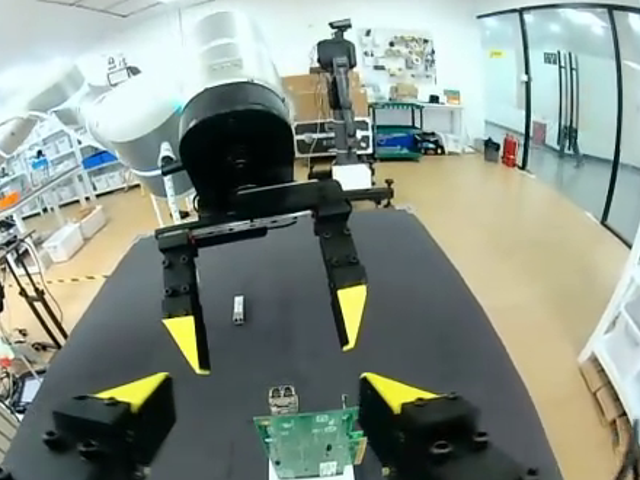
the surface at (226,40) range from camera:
0.24 m.
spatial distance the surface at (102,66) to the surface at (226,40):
4.42 m.
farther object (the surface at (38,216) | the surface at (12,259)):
The surface at (38,216).
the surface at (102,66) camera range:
2.88 m.
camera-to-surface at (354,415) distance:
0.15 m.
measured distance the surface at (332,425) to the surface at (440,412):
0.11 m.
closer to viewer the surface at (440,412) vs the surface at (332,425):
The surface at (440,412).
